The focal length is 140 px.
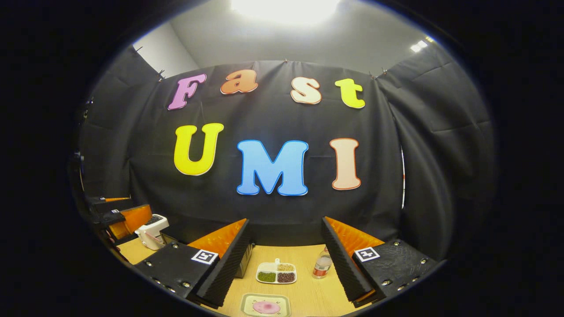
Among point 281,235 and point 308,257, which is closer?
point 308,257

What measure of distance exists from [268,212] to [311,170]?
32.0 cm

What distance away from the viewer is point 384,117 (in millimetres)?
730

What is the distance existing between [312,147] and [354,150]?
0.248 m

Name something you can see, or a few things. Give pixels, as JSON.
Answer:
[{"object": "divided white dish", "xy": [276, 273]}, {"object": "square tray", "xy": [265, 306]}]

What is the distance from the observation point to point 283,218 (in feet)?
2.143

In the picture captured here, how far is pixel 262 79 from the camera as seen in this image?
743 mm

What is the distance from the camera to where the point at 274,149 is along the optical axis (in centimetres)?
68.4

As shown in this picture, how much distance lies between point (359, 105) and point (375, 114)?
131mm

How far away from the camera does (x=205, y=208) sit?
63.3 cm

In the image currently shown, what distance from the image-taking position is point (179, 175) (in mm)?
624

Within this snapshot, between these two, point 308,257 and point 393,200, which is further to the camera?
point 393,200

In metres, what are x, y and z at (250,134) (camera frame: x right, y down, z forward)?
(-0.162, -0.158, 0.687)

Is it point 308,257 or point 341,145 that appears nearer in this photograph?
point 308,257

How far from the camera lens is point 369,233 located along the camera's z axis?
2.079ft

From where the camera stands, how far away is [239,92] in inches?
28.13

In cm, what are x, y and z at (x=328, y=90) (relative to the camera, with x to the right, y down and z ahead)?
(29.3, -51.5, 76.7)

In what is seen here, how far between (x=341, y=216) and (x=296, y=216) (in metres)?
0.251
